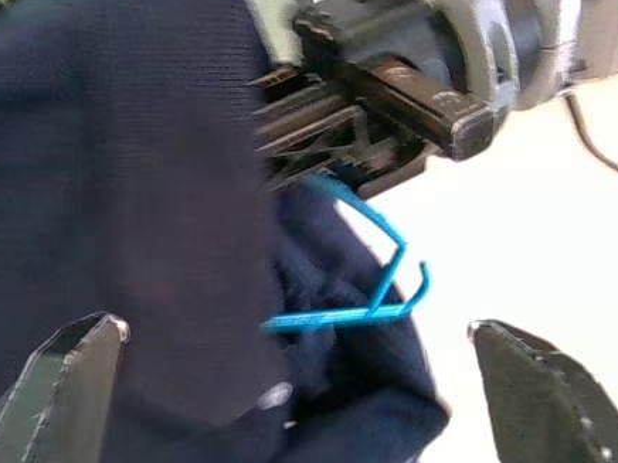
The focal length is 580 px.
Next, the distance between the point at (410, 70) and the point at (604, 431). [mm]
111 mm
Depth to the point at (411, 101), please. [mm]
151 mm
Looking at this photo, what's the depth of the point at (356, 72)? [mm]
163 mm
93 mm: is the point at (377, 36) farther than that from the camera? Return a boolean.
true
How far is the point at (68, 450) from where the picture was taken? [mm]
78 mm
